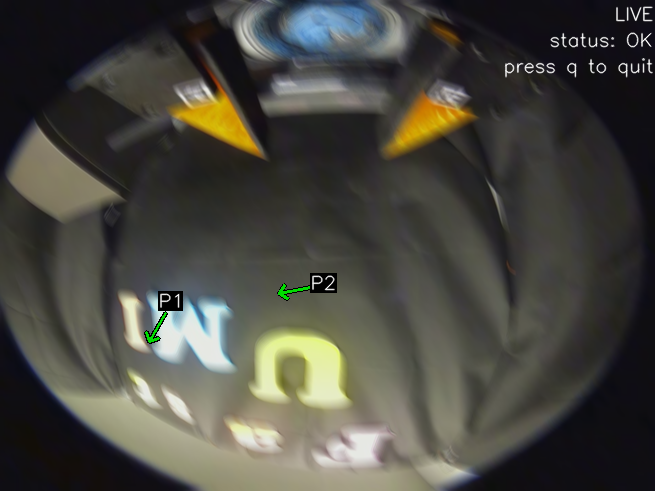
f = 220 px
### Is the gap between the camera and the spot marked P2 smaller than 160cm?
yes

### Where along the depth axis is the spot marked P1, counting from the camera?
62.8cm

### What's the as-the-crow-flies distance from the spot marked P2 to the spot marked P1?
67.6cm

